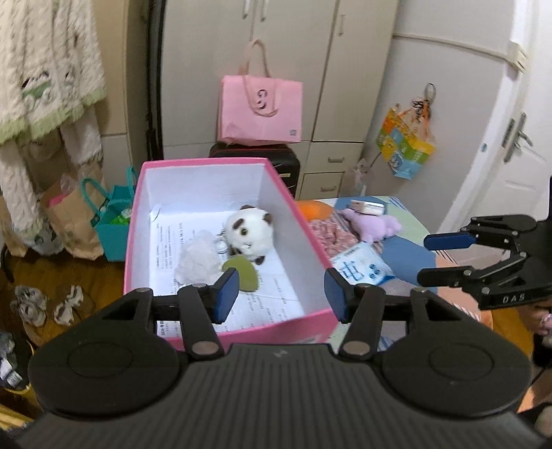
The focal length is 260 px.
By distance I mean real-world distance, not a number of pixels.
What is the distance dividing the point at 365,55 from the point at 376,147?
0.50 metres

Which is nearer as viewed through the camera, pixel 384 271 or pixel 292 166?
pixel 384 271

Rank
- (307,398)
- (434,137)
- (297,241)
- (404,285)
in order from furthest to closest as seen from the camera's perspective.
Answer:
(434,137)
(404,285)
(297,241)
(307,398)

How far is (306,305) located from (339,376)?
11.09 inches

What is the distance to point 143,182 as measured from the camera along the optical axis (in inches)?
13.40

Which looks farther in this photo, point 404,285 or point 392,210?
point 392,210

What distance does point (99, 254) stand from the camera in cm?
88.1

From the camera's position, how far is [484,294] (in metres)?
0.14

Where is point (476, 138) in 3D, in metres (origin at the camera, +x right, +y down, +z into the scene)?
(0.713, -0.271, 0.701)

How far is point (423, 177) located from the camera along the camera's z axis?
3.222 feet

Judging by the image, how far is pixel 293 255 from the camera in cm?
34.8

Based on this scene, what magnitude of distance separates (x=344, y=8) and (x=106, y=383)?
127.4cm

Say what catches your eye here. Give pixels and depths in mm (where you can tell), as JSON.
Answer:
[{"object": "green egg-shaped sponge", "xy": [243, 275]}, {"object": "lilac plush toy", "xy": [374, 226], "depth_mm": 455}, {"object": "small tissue pack", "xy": [361, 268], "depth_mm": 349}, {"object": "patchwork-covered bed", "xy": [407, 249], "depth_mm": 468}, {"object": "crumpled white mesh puff", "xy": [198, 259]}]

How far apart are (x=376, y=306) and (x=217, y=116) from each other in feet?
3.45

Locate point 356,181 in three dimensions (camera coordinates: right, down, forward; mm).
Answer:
(423, -179, 1366)

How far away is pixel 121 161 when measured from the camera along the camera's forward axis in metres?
1.06

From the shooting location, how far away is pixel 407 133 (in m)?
0.93

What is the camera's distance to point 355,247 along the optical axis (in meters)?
0.38
